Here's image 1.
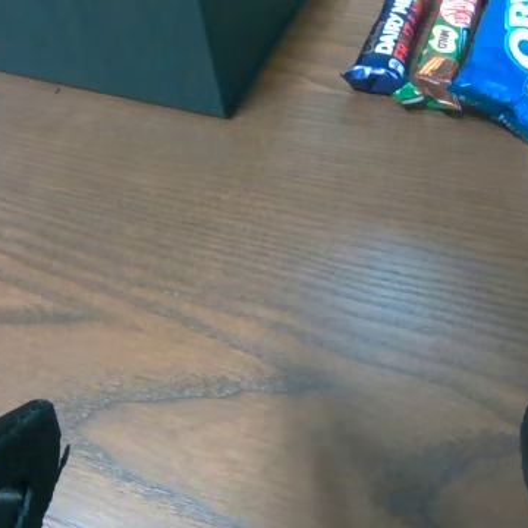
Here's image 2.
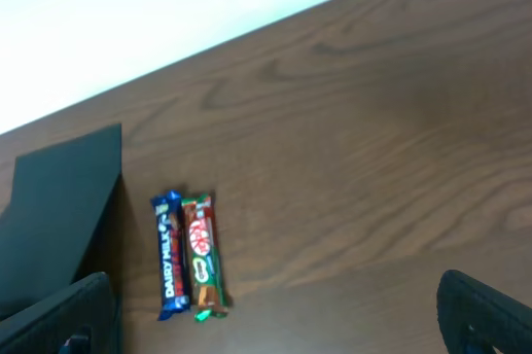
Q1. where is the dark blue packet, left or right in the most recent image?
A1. left

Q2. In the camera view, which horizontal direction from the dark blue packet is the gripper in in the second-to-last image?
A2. left

